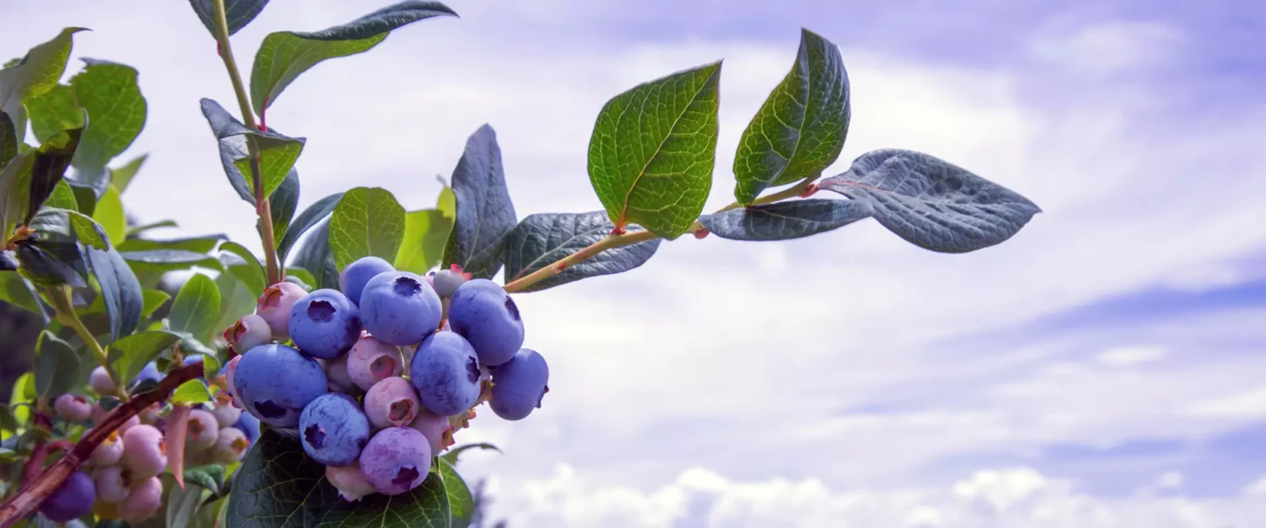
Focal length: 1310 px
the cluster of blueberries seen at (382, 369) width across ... 55mm
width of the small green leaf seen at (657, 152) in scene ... 23mm
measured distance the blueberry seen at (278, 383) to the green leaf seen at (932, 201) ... 125mm
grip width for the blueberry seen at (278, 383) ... 16mm
